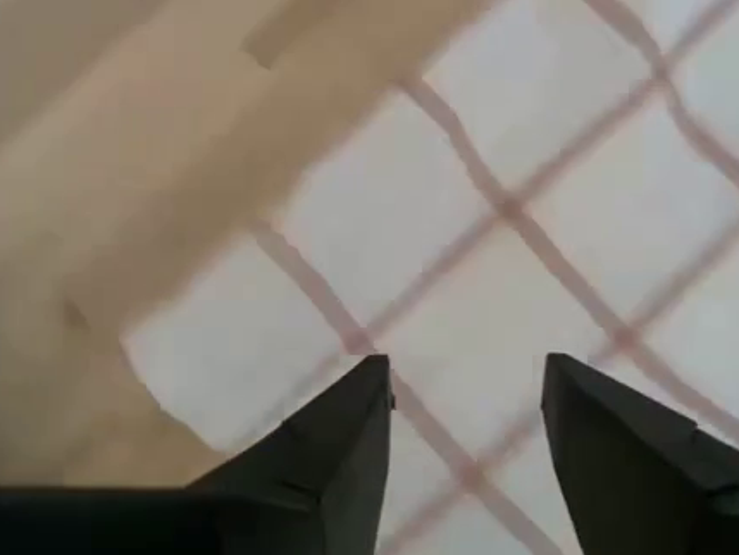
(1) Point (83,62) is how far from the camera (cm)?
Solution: 19.8
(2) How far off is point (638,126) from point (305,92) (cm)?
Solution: 11.3
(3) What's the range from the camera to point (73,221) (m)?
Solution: 0.192
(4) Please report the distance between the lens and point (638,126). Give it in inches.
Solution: 7.2
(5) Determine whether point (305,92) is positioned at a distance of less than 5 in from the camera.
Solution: No.
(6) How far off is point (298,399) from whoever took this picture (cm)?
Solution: 18.1
